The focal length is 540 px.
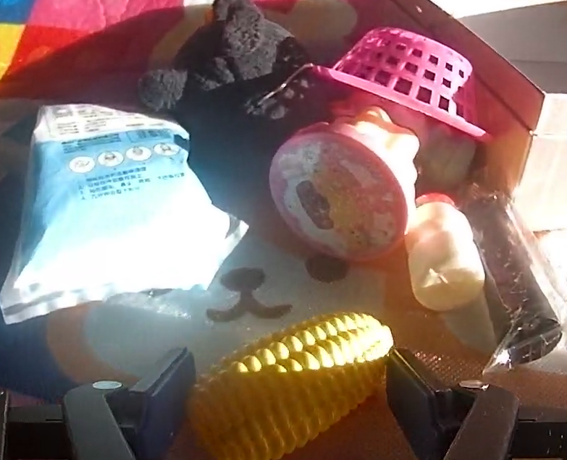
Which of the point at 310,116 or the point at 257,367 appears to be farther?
the point at 310,116

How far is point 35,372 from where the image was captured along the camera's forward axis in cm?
16.3

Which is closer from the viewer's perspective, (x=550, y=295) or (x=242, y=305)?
(x=550, y=295)

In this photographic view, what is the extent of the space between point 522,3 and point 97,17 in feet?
1.071

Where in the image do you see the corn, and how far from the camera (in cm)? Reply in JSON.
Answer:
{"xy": [294, 389], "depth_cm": 13.5}

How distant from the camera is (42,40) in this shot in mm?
378

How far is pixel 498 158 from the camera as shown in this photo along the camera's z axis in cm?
21.6

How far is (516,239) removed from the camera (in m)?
0.186

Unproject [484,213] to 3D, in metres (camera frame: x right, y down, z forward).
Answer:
(0.079, -0.006, 0.204)

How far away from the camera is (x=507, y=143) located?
0.687 ft

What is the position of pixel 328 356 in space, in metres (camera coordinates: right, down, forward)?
(0.012, 0.034, 0.142)

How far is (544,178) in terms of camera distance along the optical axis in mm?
207

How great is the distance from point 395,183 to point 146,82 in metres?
0.108

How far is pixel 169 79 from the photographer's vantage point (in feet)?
0.688

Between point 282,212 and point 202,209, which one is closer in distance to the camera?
point 202,209

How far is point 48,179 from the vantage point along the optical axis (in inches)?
6.76

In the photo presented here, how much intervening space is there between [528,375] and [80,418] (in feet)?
0.476

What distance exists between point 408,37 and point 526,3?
223 mm
